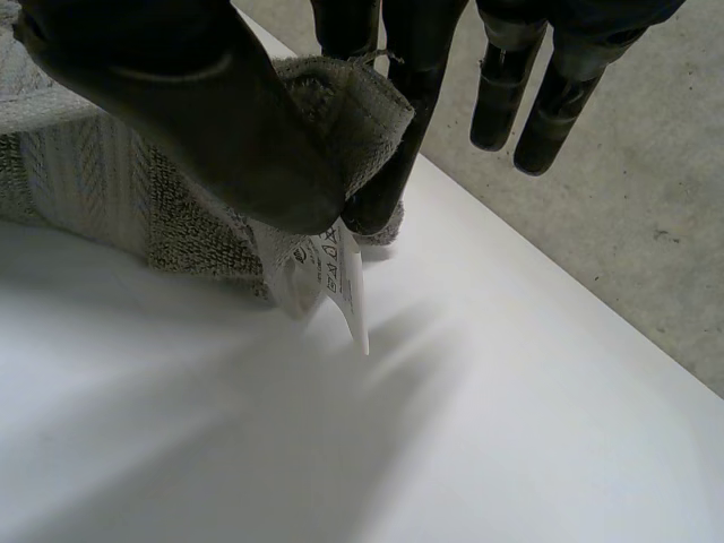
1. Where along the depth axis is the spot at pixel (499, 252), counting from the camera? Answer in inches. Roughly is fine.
Approximately 21 inches
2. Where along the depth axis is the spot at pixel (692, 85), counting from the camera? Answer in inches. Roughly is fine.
Approximately 19 inches
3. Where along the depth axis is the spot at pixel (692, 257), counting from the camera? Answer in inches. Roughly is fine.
Approximately 20 inches
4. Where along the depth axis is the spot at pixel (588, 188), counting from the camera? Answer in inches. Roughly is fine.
Approximately 22 inches
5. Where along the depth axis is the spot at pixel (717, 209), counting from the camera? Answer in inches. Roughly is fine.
Approximately 20 inches
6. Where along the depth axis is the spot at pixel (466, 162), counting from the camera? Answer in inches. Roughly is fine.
Approximately 25 inches
